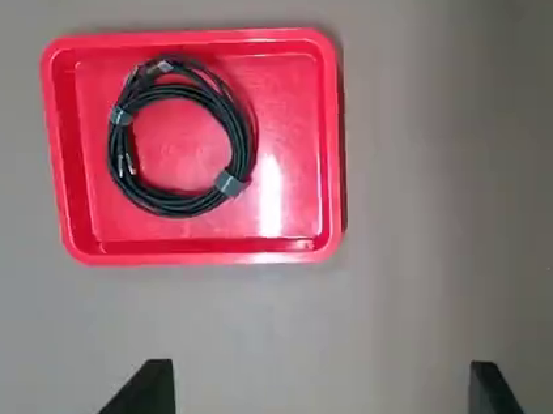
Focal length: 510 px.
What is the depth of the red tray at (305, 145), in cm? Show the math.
True size ≈ 33.8 cm
Edges: (50, 150), (343, 143)
Size in pixels = √((343 - 50)² + (150 - 143)²) = 293 px
Distance = focal length × true size / size in pixels = 510 × 33.8 / 293 = 58.8 cm
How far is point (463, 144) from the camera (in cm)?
59.5
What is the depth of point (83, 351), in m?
0.653
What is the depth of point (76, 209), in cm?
60.4
